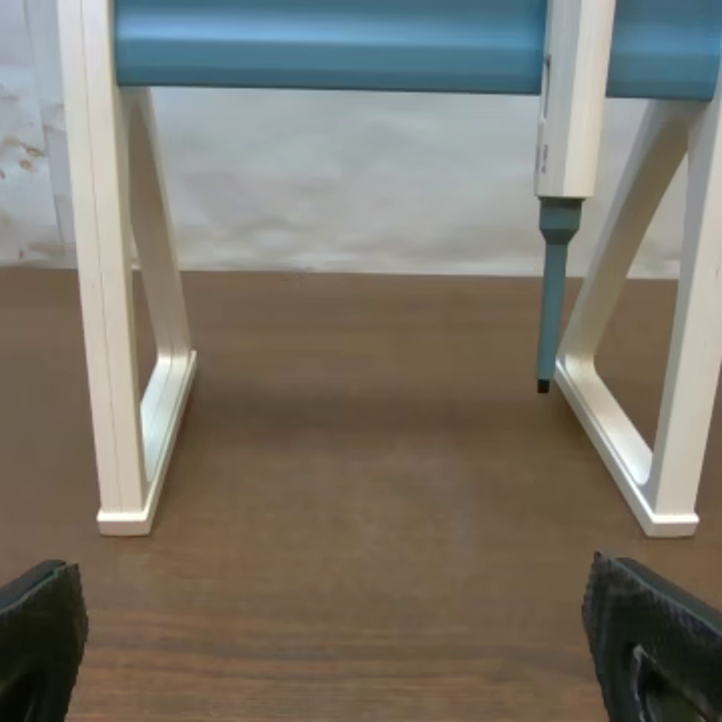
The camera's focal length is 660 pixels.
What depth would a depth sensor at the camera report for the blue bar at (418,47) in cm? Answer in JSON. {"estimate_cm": 27.8}
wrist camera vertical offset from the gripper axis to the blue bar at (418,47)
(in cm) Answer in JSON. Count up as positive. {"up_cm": 6.1}
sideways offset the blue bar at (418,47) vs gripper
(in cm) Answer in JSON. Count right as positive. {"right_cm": 2.9}
